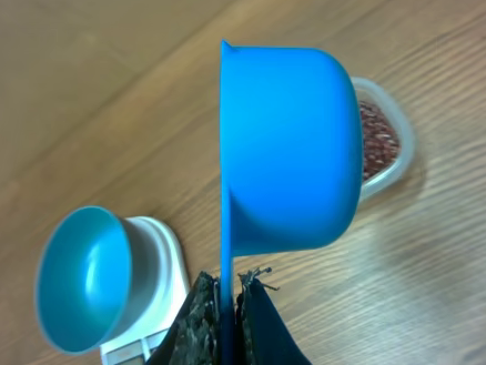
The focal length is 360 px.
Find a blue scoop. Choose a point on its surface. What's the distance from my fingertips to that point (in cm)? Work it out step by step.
Where the fingertips would meet: at (237, 295), depth ≈ 9.5 cm
Blue scoop: at (290, 113), depth ≈ 9.3 cm
Forward = object depth − fingertip depth = 9.3 − 9.5 = -0.2 cm
Right of the fingertips ≈ 1.3 cm
Down from the fingertips ≈ -4.8 cm
Straight-line distance = √(forward² + right² + down²) = √((-0.2)² + 1.3² + (-4.8)²) = 5.0 cm
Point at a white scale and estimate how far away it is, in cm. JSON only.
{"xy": [134, 347], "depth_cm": 45.3}
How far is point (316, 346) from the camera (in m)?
0.365
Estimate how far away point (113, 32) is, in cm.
55.5
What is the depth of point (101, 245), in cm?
50.0
